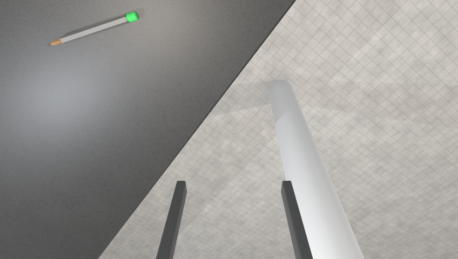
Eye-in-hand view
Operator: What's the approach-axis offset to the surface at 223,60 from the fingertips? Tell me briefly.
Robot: Around 115mm forward.
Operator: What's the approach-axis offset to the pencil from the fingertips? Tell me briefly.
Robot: Around 113mm forward.
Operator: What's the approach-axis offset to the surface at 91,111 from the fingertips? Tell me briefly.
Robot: Around 121mm forward.
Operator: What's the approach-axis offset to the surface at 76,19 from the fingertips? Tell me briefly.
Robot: Around 120mm forward.
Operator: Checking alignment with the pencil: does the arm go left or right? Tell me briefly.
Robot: My answer: left.
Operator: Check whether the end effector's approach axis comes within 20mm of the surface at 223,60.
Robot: No.
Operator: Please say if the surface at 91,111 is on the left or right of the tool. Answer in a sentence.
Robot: The answer is left.
